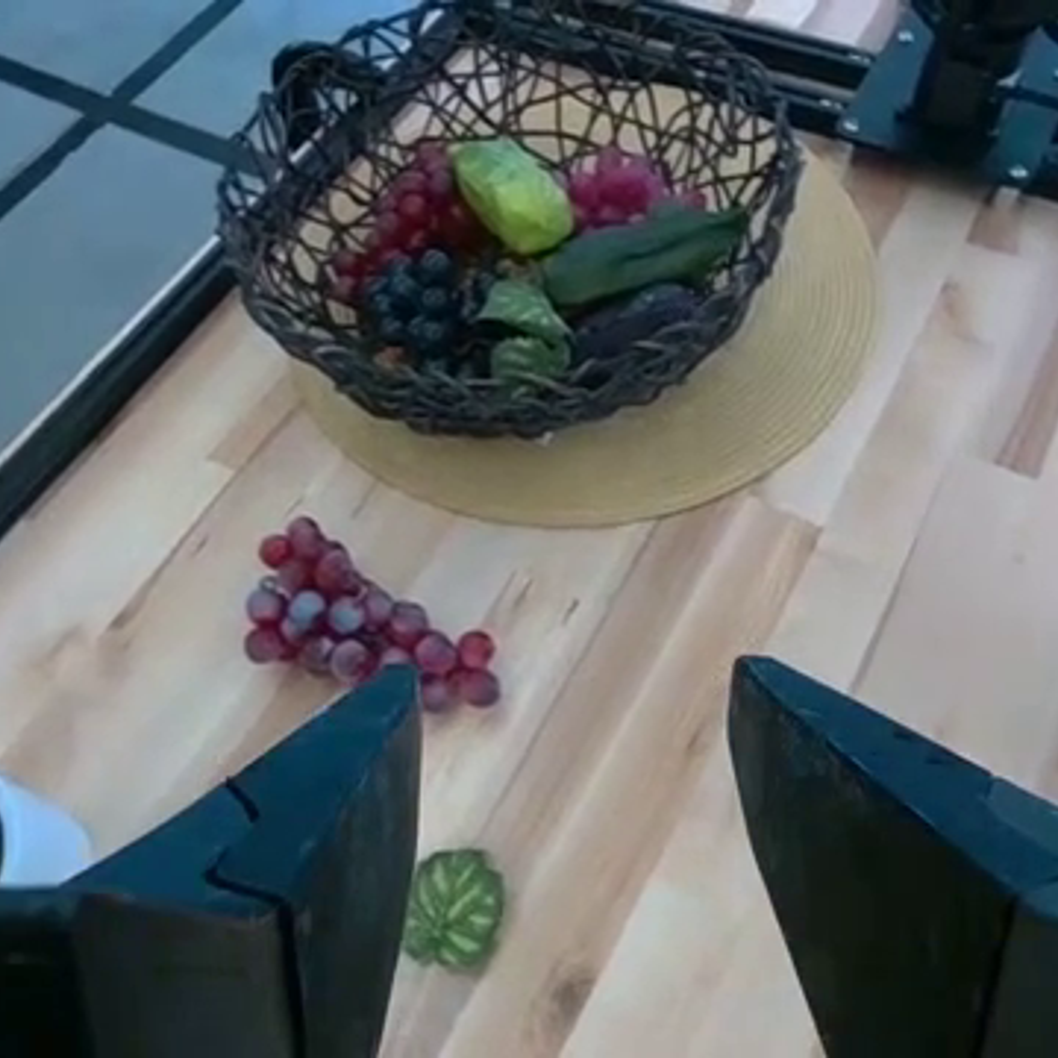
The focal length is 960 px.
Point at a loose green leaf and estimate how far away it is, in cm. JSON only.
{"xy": [454, 909], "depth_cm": 41.1}
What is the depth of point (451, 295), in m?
0.512
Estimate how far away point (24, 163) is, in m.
2.044
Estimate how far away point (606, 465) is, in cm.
53.3
